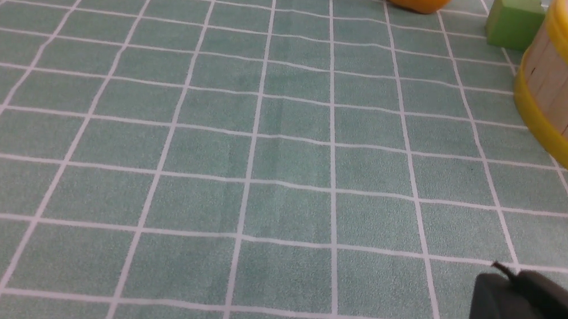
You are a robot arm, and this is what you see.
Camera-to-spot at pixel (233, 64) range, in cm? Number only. 37.6
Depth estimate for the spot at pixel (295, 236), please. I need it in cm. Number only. 26.9
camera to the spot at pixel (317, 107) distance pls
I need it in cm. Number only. 35.1
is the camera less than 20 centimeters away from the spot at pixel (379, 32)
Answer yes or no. No
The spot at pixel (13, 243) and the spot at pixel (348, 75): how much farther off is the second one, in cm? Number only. 13.3
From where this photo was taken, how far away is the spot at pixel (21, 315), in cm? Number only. 22.4
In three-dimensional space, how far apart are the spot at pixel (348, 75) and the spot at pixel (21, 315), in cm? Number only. 25.9
